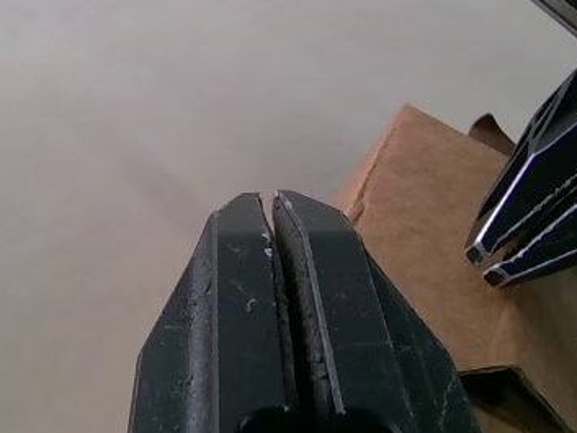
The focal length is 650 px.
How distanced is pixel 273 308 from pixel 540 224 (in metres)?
0.062

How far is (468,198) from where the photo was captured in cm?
13.5

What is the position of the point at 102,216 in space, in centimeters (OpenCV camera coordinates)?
(-5.1, 0.0, 17.2)

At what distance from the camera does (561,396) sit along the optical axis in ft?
0.358

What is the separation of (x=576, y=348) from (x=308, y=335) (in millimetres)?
79

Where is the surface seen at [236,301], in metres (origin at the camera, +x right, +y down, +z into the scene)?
(-0.006, 0.009, 0.067)

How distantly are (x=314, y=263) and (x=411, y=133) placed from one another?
0.086 meters

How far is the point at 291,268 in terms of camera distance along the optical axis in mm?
76

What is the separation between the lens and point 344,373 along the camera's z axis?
0.062 meters

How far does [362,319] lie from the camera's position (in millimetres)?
67

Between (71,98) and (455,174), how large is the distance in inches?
4.78

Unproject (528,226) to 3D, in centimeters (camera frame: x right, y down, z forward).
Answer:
(3.9, 0.1, 11.2)

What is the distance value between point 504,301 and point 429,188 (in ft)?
0.093

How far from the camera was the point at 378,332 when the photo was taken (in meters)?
0.067

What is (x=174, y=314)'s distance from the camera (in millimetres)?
70

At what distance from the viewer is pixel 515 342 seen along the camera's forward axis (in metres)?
0.107

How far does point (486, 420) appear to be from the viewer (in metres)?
0.106
